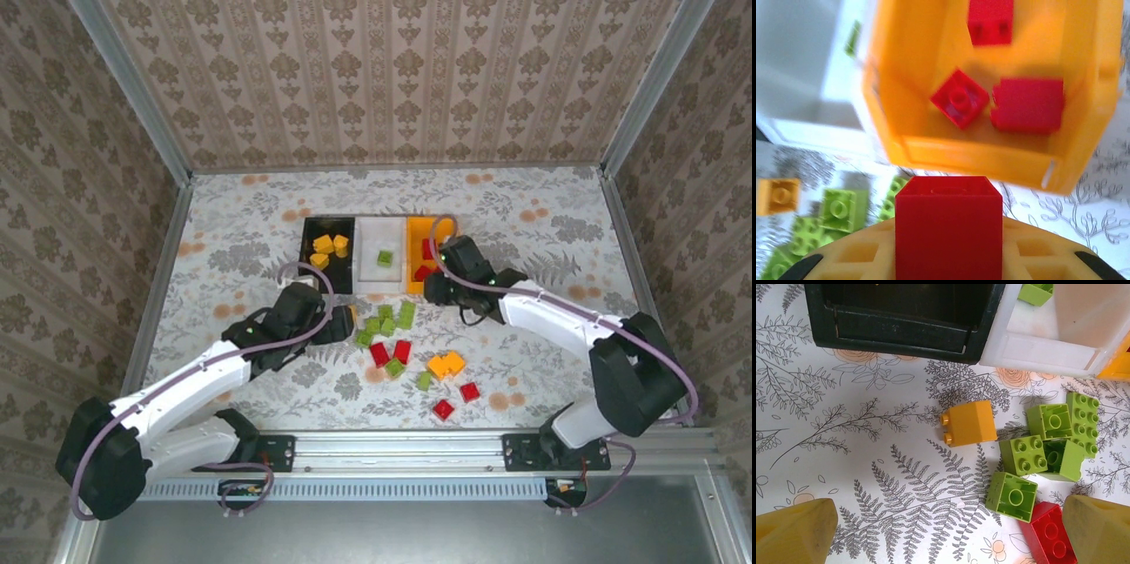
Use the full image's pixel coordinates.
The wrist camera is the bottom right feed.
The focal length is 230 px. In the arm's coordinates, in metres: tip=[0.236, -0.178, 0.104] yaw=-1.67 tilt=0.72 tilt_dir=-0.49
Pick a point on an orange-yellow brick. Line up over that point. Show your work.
Orange-yellow brick: pixel (970, 423)
Where the gripper would land: (912, 490)
Error right in the image ~ 0.039 m
Error up in the image ~ 0.050 m
Image right, in the arm's axes = (cos(yaw), sin(yaw)) = (cos(-1.67), sin(-1.67)) = (-0.099, -0.995)
Image up, in the arm's axes = (-sin(yaw), cos(yaw)) = (0.995, -0.099)
Move = error right * image right + error up * image up = 0.039 * (-0.099, -0.995) + 0.050 * (0.995, -0.099) = (0.046, -0.044) m
Target = tip + move = (0.236, -0.178) + (0.046, -0.044) = (0.282, -0.222) m
Length of the move = sqrt(0.046**2 + (-0.044)**2) = 0.064 m
Lined up already (within 0.02 m)? 0.064 >= 0.02, so no
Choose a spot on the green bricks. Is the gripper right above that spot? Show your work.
Green bricks: pixel (1051, 421)
Where the gripper would land: (912, 490)
Error right in the image ~ 0.125 m
Error up in the image ~ 0.058 m
Image right, in the arm's axes = (cos(yaw), sin(yaw)) = (cos(-1.67), sin(-1.67)) = (-0.099, -0.995)
Image up, in the arm's axes = (-sin(yaw), cos(yaw)) = (0.995, -0.099)
Move = error right * image right + error up * image up = 0.125 * (-0.099, -0.995) + 0.058 * (0.995, -0.099) = (0.045, -0.130) m
Target = tip + move = (0.236, -0.178) + (0.045, -0.130) = (0.281, -0.308) m
Length of the move = sqrt(0.045**2 + (-0.130)**2) = 0.138 m
Lined up (within 0.02 m)? 0.138 >= 0.02, so no
